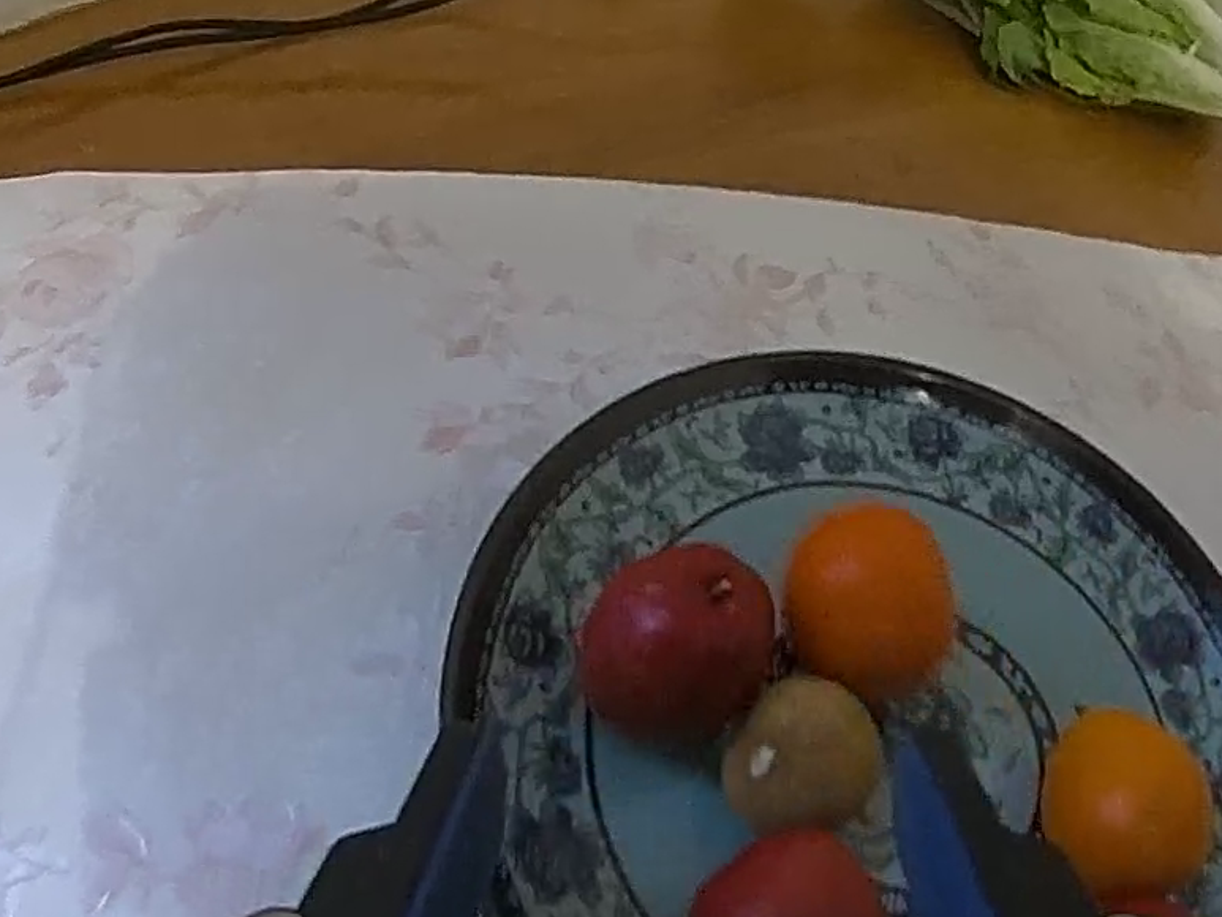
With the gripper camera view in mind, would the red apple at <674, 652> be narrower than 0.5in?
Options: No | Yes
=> No
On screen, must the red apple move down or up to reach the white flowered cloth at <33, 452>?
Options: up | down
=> up
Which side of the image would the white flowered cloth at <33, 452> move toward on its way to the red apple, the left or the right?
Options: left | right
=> right
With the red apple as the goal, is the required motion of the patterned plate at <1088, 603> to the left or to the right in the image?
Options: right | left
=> left
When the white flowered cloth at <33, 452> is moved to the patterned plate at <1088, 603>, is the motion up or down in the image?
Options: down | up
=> down
